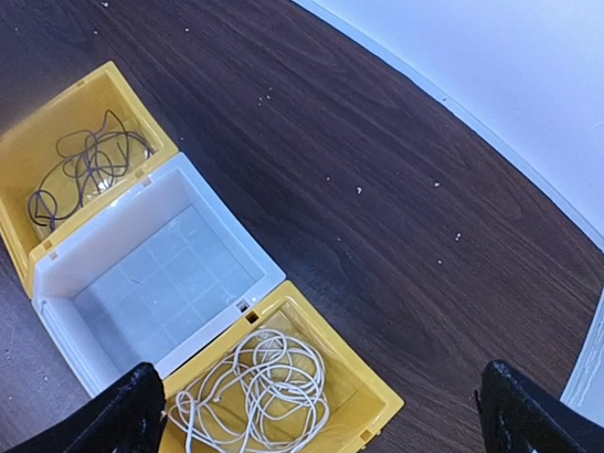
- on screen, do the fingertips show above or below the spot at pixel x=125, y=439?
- above
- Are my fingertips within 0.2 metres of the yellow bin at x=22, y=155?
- no
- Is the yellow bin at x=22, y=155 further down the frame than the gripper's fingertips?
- no
